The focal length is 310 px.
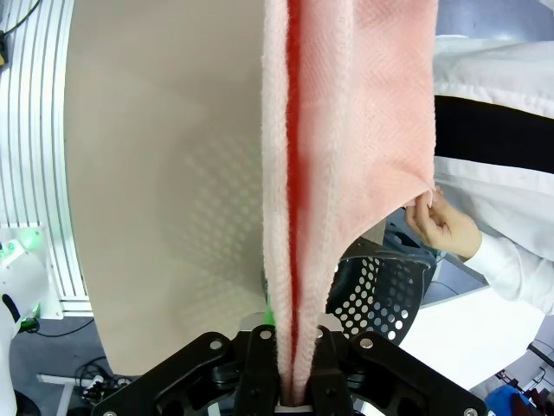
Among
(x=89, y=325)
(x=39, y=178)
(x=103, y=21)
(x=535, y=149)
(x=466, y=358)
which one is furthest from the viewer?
(x=89, y=325)

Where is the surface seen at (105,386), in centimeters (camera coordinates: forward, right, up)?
(153.9, -109.2, -108.7)

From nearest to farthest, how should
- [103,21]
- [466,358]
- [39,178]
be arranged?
[103,21] < [39,178] < [466,358]

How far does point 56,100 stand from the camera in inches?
19.50

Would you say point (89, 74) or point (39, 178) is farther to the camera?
point (39, 178)

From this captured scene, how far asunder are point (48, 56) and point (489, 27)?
7.944 ft

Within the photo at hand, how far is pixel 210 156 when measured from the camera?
0.489 m

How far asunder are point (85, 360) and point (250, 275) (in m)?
1.646

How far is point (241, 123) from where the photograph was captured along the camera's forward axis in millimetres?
486

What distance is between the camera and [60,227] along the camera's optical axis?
569 mm

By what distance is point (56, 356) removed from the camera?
4.706 ft

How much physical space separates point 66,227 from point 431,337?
103.1 cm

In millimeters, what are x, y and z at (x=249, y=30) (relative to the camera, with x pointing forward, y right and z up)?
(443, -46, 296)

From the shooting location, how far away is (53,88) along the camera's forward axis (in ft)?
1.590

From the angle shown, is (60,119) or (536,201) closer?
(536,201)

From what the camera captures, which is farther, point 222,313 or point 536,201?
point 222,313

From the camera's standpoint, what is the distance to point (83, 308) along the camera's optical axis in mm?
631

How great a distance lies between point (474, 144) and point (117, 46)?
1.891 feet

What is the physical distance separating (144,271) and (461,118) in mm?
596

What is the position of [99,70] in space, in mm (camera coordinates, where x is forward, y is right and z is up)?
(396, -279, 224)

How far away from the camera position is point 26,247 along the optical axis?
0.538 metres

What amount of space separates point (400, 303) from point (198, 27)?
0.566m

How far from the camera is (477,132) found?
0.399m
